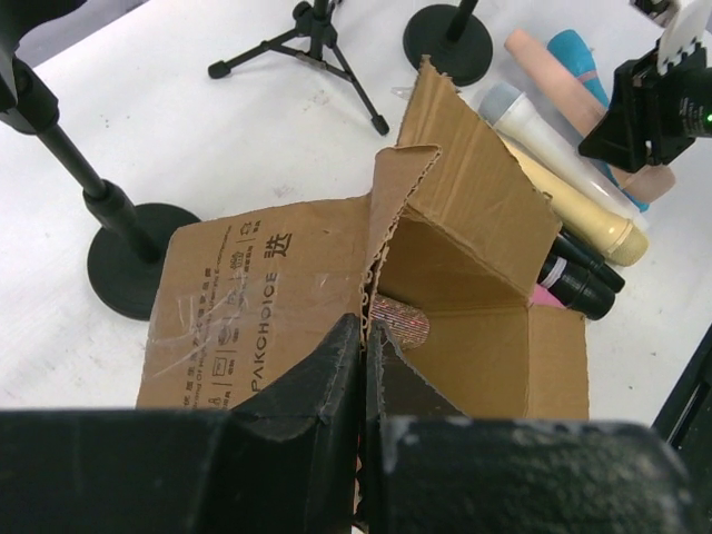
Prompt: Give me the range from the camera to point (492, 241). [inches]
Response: 12.0in

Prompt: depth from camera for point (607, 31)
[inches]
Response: 24.8in

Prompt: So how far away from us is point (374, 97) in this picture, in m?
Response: 0.543m

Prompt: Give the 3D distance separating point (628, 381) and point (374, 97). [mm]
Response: 412mm

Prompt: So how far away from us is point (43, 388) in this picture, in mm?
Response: 410mm

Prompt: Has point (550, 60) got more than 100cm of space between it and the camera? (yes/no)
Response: no

